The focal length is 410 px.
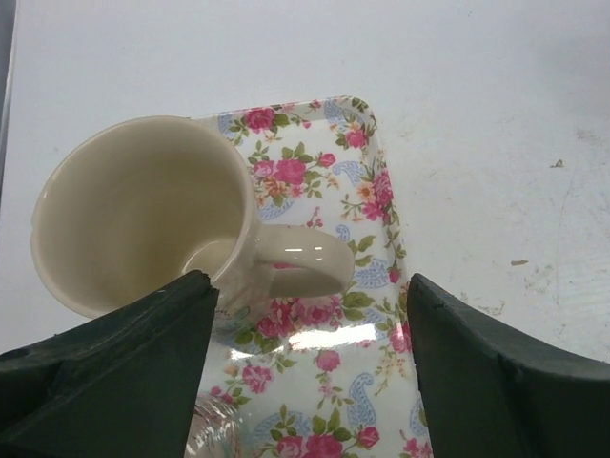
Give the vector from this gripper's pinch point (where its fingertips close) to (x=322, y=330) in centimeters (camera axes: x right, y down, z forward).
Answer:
(1.2, 5.2, 13.8)

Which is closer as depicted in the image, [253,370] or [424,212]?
[253,370]

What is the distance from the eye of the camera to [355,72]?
363 mm

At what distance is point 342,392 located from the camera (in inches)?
10.72

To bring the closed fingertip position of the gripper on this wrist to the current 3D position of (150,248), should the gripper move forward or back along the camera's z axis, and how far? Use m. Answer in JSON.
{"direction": "forward", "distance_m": 0.101}

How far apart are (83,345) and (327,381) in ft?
0.71

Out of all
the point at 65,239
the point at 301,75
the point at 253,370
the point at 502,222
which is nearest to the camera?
the point at 65,239

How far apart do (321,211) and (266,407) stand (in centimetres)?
14.5

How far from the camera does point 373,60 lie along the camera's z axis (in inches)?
14.43

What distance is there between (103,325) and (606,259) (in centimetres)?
33.4

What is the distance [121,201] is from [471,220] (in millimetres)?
241

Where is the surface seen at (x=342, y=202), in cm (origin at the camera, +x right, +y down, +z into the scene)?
(2.9, -2.0, 31.9)

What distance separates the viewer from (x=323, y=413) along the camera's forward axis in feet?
0.88

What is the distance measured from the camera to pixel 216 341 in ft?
0.95

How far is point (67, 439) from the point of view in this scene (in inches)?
2.67

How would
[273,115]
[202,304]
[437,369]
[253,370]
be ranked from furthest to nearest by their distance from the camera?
[273,115] → [253,370] → [202,304] → [437,369]

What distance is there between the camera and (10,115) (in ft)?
1.23

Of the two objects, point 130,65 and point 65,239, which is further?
point 130,65

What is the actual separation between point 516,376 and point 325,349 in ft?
0.75

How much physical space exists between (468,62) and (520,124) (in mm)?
74

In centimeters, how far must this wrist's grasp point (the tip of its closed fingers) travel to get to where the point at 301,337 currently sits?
14.8

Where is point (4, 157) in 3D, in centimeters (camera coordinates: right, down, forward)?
(-26.3, -6.2, 36.8)

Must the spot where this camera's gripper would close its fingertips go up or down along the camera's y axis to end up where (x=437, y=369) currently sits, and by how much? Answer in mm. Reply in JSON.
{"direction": "down", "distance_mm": 18}

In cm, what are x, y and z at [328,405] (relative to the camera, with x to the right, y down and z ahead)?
(1.6, 11.7, 27.0)

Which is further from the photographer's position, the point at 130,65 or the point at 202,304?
the point at 130,65

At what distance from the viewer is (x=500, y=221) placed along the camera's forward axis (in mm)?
308

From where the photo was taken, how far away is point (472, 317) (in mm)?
98
